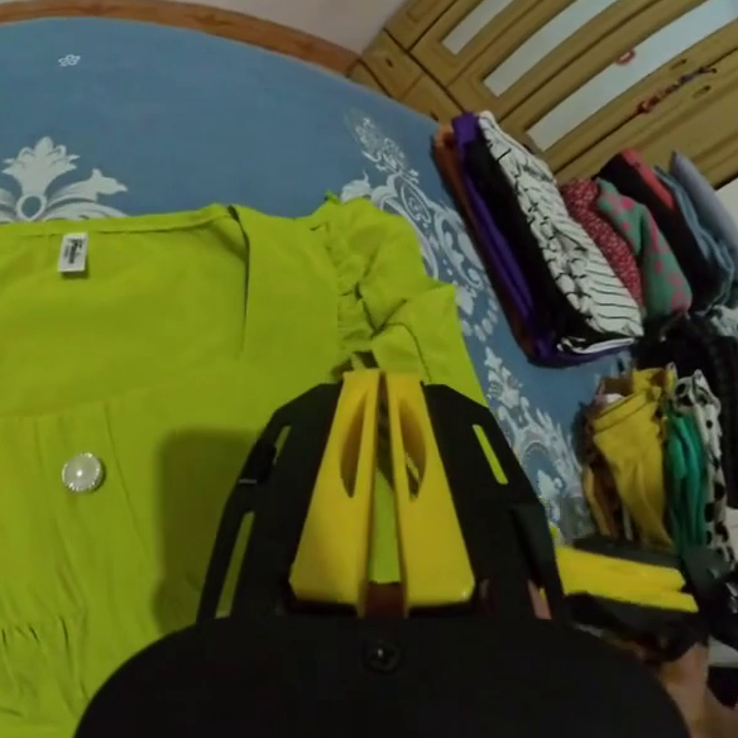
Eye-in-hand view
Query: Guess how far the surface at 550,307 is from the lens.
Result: The surface at 550,307 sits about 47.4 centimetres away.
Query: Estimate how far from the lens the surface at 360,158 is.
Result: I'd say 47.9 centimetres.
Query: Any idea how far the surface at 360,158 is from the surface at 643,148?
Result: Somewhere around 122.0 centimetres.
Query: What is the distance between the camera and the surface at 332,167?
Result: Estimated at 43.8 centimetres.
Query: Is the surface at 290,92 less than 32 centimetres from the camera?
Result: no
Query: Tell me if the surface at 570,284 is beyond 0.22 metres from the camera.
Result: yes
